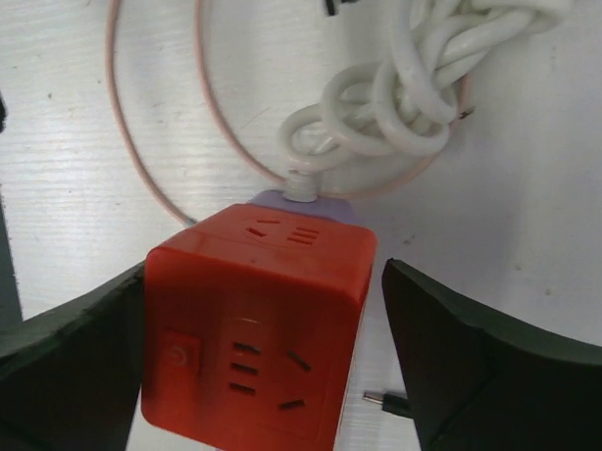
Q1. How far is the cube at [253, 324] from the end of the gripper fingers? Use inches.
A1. 1.6

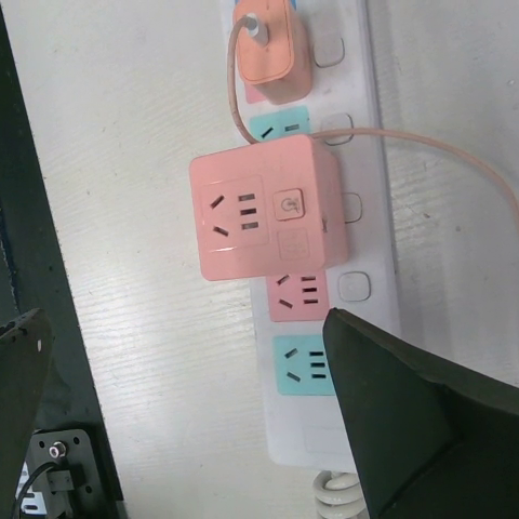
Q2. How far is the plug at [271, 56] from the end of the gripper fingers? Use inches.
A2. 5.3

